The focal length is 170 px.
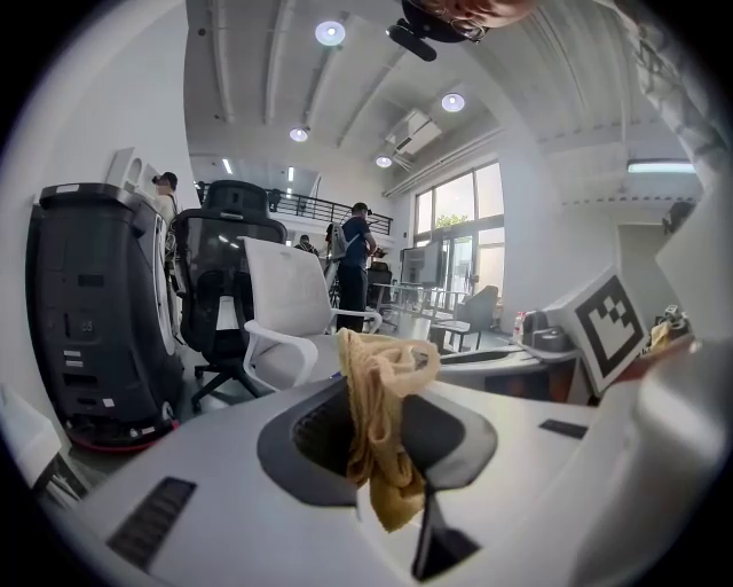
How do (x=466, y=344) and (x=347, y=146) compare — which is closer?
(x=466, y=344)

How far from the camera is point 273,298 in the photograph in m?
0.617

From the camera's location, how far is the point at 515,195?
9.080 feet

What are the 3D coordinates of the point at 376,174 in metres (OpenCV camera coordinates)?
(0.271, -4.456, 5.848)

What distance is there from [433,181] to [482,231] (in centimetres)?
236.5

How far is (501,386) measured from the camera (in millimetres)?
98

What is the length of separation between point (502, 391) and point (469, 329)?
140.3 centimetres

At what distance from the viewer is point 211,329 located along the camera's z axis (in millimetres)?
601

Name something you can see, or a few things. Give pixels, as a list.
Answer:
- cloth (383, 384)

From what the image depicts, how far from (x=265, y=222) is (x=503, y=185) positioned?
4.724m

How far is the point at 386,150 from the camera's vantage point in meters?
4.765

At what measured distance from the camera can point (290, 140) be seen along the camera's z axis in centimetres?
432.8

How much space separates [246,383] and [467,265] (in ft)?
16.527

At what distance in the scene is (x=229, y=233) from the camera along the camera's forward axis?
58.8 centimetres

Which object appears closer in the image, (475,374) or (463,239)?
(475,374)

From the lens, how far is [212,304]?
0.615 m

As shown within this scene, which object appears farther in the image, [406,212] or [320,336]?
[406,212]

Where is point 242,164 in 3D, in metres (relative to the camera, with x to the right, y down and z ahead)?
(-4.090, -4.122, 4.084)
